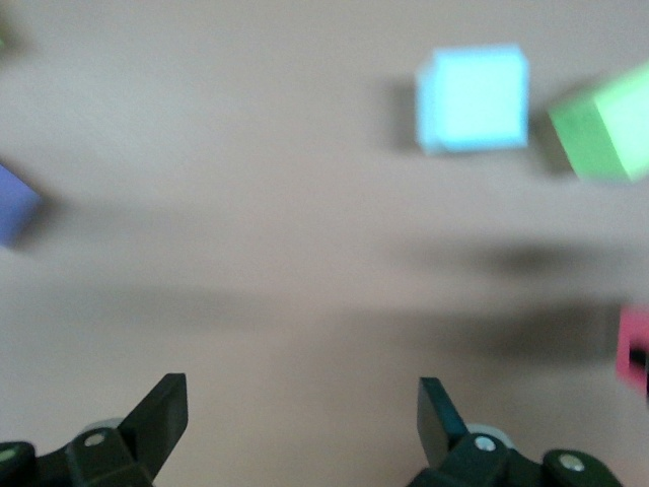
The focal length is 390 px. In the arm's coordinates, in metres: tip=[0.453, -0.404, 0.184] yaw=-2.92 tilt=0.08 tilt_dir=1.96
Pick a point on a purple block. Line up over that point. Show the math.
Purple block: at (18, 200)
Where the gripper would land: (313, 282)
Error right in the picture ≈ -0.251 m
Error up in the picture ≈ 0.080 m
Picture right, in the arm's axes = (cos(yaw), sin(yaw)) = (cos(-2.92), sin(-2.92)) = (-0.976, -0.220)
Picture up, in the arm's axes = (-sin(yaw), cos(yaw)) = (0.220, -0.976)
Move = error right × picture right + error up × picture up = -0.251 × (-0.976, -0.220) + 0.080 × (0.220, -0.976) = (0.263, -0.023) m
New position = tip + move = (0.453, -0.404) + (0.263, -0.023) = (0.716, -0.427) m
Length of the move = √(0.263² + (-0.023)²) = 0.264 m
Lined up to begin with (within 0.02 m)? 0.264 ≥ 0.02, so no
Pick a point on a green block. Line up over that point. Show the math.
Green block: at (600, 124)
Where the gripper would land: (313, 282)
Error right in the picture ≈ 0.205 m
Error up in the picture ≈ 0.125 m
Picture right, in the arm's axes = (cos(yaw), sin(yaw)) = (cos(-2.92), sin(-2.92)) = (-0.976, -0.220)
Picture up, in the arm's axes = (-sin(yaw), cos(yaw)) = (0.220, -0.976)
Move = error right × picture right + error up × picture up = 0.205 × (-0.976, -0.220) + 0.125 × (0.220, -0.976) = (-0.173, -0.167) m
New position = tip + move = (0.453, -0.404) + (-0.173, -0.167) = (0.280, -0.571) m
Length of the move = √((-0.173)² + (-0.167)²) = 0.240 m
Lined up to begin with (within 0.02 m)? 0.240 ≥ 0.02, so no
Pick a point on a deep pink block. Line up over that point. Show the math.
Deep pink block: at (632, 339)
Where the gripper would land: (313, 282)
Error right in the picture ≈ 0.272 m
Error up in the picture ≈ -0.049 m
Picture right, in the arm's axes = (cos(yaw), sin(yaw)) = (cos(-2.92), sin(-2.92)) = (-0.976, -0.220)
Picture up, in the arm's axes = (-sin(yaw), cos(yaw)) = (0.220, -0.976)
Move = error right × picture right + error up × picture up = 0.272 × (-0.976, -0.220) + (-0.049) × (0.220, -0.976) = (-0.276, -0.012) m
New position = tip + move = (0.453, -0.404) + (-0.276, -0.012) = (0.177, -0.416) m
Length of the move = √((-0.276)² + (-0.012)²) = 0.276 m
Lined up to begin with (within 0.02 m)? 0.276 ≥ 0.02, so no
